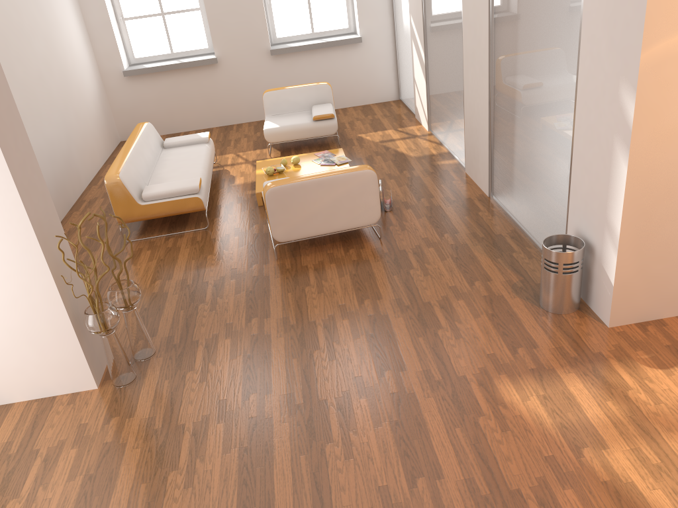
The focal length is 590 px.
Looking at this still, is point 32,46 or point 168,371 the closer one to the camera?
point 168,371

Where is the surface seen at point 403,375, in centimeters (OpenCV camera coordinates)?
(37, 71, 341)

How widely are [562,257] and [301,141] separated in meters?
4.82

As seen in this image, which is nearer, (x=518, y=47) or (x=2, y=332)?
(x=2, y=332)

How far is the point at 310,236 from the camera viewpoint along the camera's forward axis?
4777mm

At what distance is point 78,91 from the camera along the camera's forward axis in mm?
7380

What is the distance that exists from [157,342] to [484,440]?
7.45 ft

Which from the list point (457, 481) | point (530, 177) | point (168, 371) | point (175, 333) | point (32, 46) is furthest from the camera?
point (32, 46)

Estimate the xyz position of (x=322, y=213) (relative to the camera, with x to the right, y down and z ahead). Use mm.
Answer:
(-135, -326, 4706)

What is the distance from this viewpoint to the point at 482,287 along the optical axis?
13.6 ft

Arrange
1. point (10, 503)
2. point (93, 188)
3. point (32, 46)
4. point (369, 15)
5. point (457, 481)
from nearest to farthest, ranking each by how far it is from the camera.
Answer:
point (457, 481) < point (10, 503) < point (32, 46) < point (93, 188) < point (369, 15)

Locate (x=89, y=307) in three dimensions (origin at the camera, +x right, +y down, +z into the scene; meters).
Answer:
(-1.47, 0.31, 3.46)

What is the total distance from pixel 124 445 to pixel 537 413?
2.20 m

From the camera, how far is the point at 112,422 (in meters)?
3.35

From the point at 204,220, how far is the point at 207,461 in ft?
10.4

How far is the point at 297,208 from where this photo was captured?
15.2 feet

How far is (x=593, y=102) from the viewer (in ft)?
10.9

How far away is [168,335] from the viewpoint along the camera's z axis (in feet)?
13.3

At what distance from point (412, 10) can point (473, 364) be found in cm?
531

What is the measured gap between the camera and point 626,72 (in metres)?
2.96

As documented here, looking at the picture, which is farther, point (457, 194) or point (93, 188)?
point (93, 188)

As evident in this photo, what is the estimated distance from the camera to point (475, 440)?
2.92 metres

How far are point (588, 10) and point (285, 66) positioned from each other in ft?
19.6
